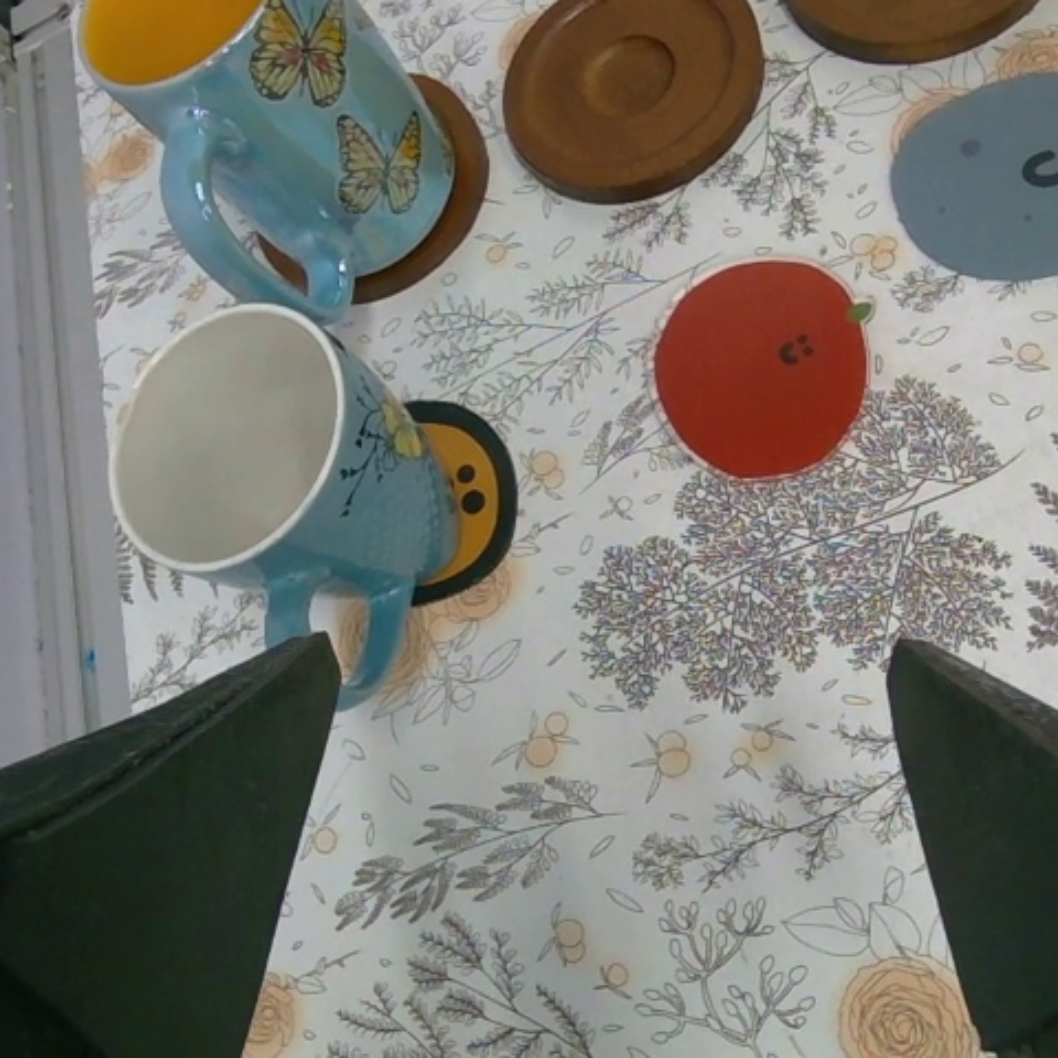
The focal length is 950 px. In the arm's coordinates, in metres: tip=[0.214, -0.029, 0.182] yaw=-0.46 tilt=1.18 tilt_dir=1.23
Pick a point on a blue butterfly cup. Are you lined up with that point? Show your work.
Blue butterfly cup: at (230, 508)
Going straight down, the gripper lands at: (768, 745)
Offset right in the picture ≈ -0.160 m
Offset up in the picture ≈ 0.073 m
Picture right, in the arm's axes = (cos(yaw), sin(yaw)) = (cos(-0.46), sin(-0.46)) = (0.896, -0.444)
Picture up, in the arm's axes = (-sin(yaw), cos(yaw)) = (0.444, 0.896)
Move = offset right * picture right + offset up * picture up = -0.160 * (0.896, -0.444) + 0.073 * (0.444, 0.896) = (-0.111, 0.136) m
Target = tip + move = (0.214, -0.029) + (-0.111, 0.136) = (0.103, 0.107) m
Length of the move = sqrt((-0.111)^2 + 0.136^2) = 0.176 m
Lined up (within 0.02 m)? 0.176 >= 0.02, so no
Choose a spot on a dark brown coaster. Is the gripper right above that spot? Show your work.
Dark brown coaster: at (633, 71)
Going straight down, the gripper lands at: (768, 745)
Offset right in the picture ≈ -0.040 m
Offset up in the picture ≈ 0.273 m
Picture right, in the arm's axes = (cos(yaw), sin(yaw)) = (cos(-0.46), sin(-0.46)) = (0.896, -0.444)
Picture up, in the arm's axes = (-sin(yaw), cos(yaw)) = (0.444, 0.896)
Move = offset right * picture right + offset up * picture up = -0.040 * (0.896, -0.444) + 0.273 * (0.444, 0.896) = (0.085, 0.262) m
Target = tip + move = (0.214, -0.029) + (0.085, 0.262) = (0.299, 0.233) m
Length of the move = sqrt(0.085^2 + 0.262^2) = 0.275 m
Lined up (within 0.02 m)? 0.275 >= 0.02, so no
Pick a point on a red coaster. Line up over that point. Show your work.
Red coaster: at (763, 353)
Going straight down, the gripper lands at: (768, 745)
Offset right in the picture ≈ 0.006 m
Offset up in the picture ≈ 0.139 m
Picture right, in the arm's axes = (cos(yaw), sin(yaw)) = (cos(-0.46), sin(-0.46)) = (0.896, -0.444)
Picture up, in the arm's axes = (-sin(yaw), cos(yaw)) = (0.444, 0.896)
Move = offset right * picture right + offset up * picture up = 0.006 * (0.896, -0.444) + 0.139 * (0.444, 0.896) = (0.067, 0.122) m
Target = tip + move = (0.214, -0.029) + (0.067, 0.122) = (0.281, 0.093) m
Length of the move = sqrt(0.067^2 + 0.122^2) = 0.139 m
Lined up before the move (within 0.02 m)? 0.139 >= 0.02, so no
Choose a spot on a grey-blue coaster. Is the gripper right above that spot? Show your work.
Grey-blue coaster: at (1028, 164)
Going straight down, the gripper lands at: (768, 745)
Offset right in the picture ≈ 0.103 m
Offset up in the picture ≈ 0.200 m
Picture right, in the arm's axes = (cos(yaw), sin(yaw)) = (cos(-0.46), sin(-0.46)) = (0.896, -0.444)
Picture up, in the arm's axes = (-sin(yaw), cos(yaw)) = (0.444, 0.896)
Move = offset right * picture right + offset up * picture up = 0.103 * (0.896, -0.444) + 0.200 * (0.444, 0.896) = (0.181, 0.133) m
Target = tip + move = (0.214, -0.029) + (0.181, 0.133) = (0.395, 0.104) m
Length of the move = sqrt(0.181^2 + 0.133^2) = 0.225 m
Lined up (within 0.02 m)? 0.225 >= 0.02, so no
